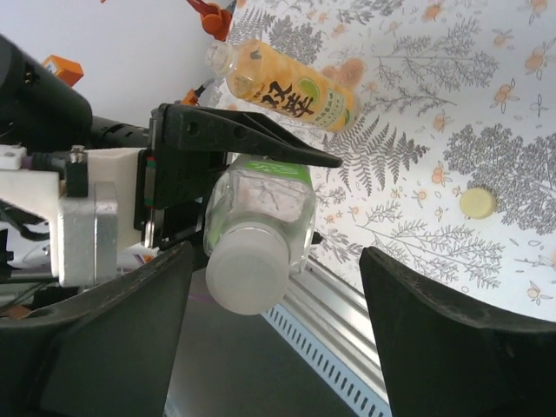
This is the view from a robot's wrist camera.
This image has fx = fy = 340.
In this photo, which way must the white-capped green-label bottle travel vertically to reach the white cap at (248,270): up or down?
down

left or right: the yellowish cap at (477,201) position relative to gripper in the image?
right

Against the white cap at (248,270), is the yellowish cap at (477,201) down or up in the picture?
up

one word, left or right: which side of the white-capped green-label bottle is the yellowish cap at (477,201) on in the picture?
right

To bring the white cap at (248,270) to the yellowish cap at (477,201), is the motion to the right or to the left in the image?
right

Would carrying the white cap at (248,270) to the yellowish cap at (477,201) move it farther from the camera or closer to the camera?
farther

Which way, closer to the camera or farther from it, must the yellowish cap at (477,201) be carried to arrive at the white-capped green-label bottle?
closer

